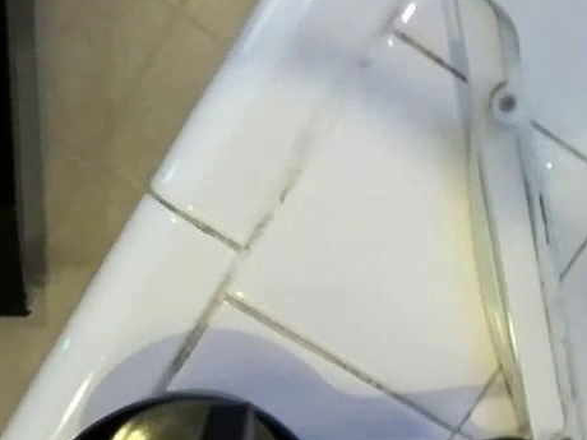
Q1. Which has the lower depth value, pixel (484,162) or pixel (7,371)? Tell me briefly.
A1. I'd say pixel (484,162).

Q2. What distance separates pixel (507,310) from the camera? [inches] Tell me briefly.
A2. 12.1 in or so.

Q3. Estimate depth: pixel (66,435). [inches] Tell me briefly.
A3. Pixel (66,435) sits about 13.4 in away.

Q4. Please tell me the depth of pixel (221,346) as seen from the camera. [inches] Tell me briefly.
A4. Maybe 13.3 in.

